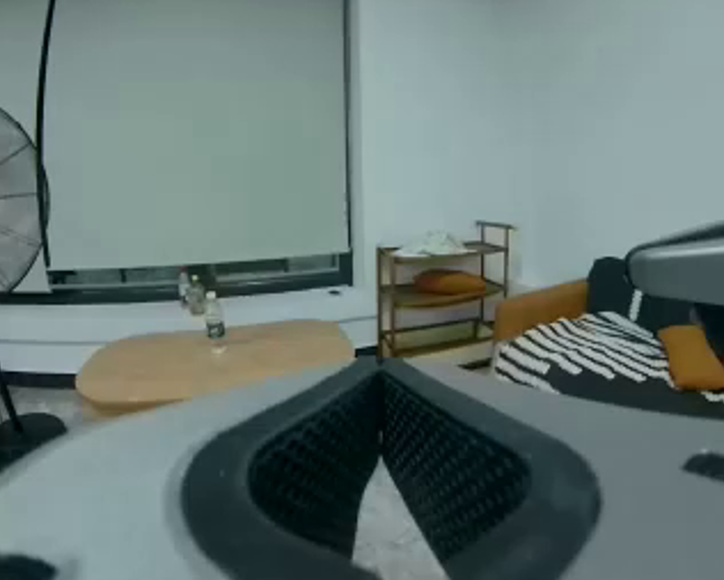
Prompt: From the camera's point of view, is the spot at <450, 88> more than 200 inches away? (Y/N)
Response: N.

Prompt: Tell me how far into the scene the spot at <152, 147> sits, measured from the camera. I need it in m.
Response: 1.601 metres.

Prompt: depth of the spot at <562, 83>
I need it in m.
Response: 1.552 metres.

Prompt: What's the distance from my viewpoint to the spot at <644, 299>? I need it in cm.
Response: 134.3 centimetres.

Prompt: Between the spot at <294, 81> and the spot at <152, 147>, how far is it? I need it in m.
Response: 0.877 metres.

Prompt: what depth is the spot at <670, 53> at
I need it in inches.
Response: 38.2 inches.

